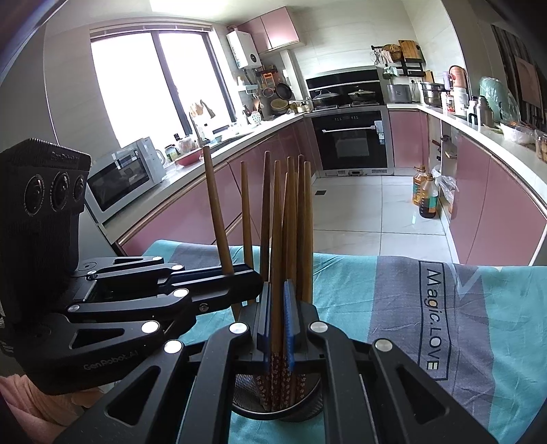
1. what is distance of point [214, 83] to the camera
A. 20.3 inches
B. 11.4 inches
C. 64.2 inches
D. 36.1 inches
C
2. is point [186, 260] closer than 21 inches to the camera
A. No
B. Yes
B
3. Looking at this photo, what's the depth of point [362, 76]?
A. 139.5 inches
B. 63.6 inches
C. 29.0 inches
B
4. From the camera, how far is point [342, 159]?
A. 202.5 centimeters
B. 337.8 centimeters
A
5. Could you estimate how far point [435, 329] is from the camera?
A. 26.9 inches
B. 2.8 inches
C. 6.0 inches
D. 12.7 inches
C
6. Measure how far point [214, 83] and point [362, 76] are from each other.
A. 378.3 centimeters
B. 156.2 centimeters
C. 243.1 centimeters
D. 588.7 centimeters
B
